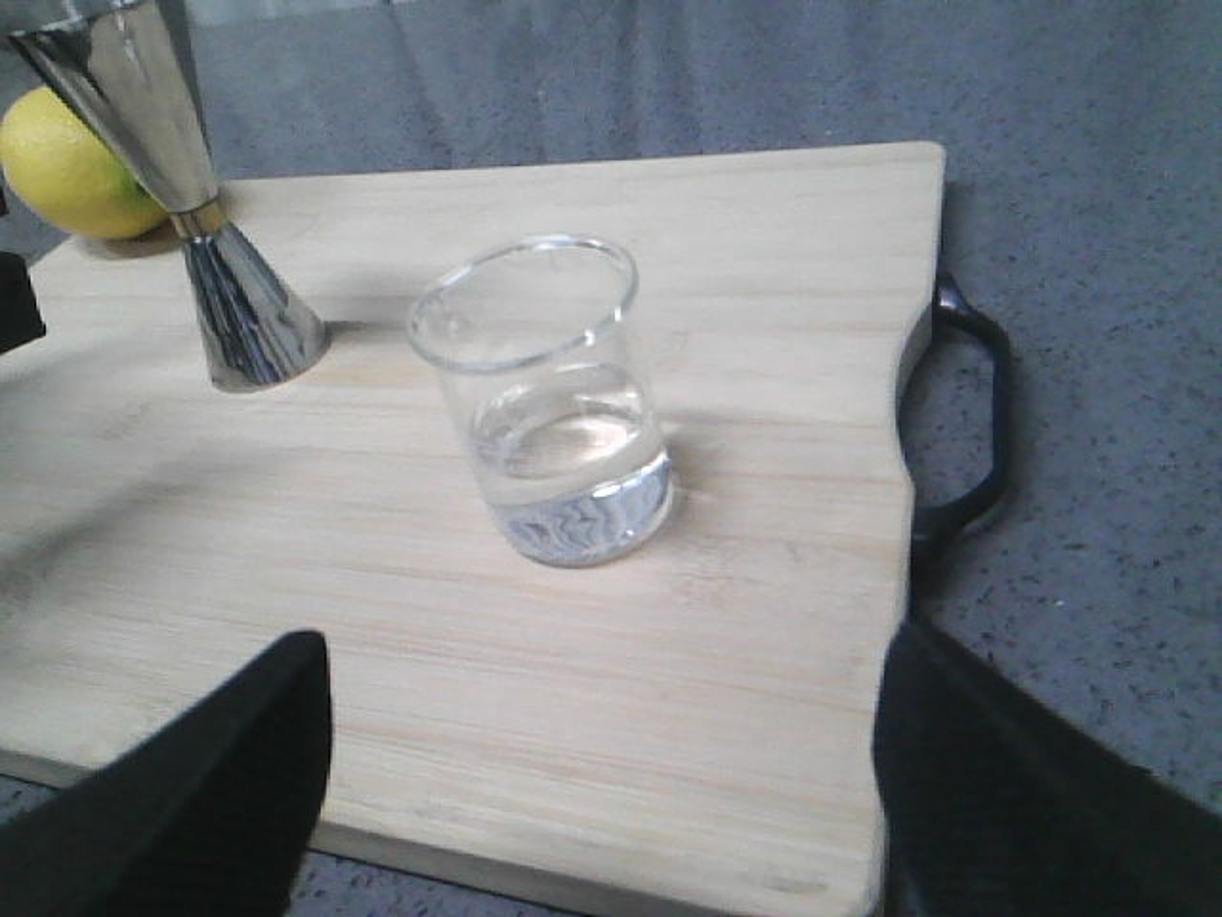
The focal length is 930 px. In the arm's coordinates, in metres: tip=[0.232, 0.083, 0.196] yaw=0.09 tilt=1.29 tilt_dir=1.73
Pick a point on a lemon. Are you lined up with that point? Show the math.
Lemon: pixel (62, 170)
Spot straight below the gripper: (711, 906)
Offset right in the picture ≈ -0.213 m
Offset up in the picture ≈ 0.281 m
Picture right, in the arm's axes = (cos(yaw), sin(yaw)) = (cos(0.09), sin(0.09)) = (0.996, 0.090)
Picture up, in the arm's axes = (-sin(yaw), cos(yaw)) = (-0.090, 0.996)
Move = offset right × picture right + offset up × picture up = -0.213 × (0.996, 0.090) + 0.281 × (-0.090, 0.996) = (-0.237, 0.261) m
Target = tip + move = (0.232, 0.083) + (-0.237, 0.261) = (-0.005, 0.344) m
Length of the move = √((-0.237)² + 0.261²) = 0.353 m
Lined up (within 0.02 m)? 0.353 ≥ 0.02, so no
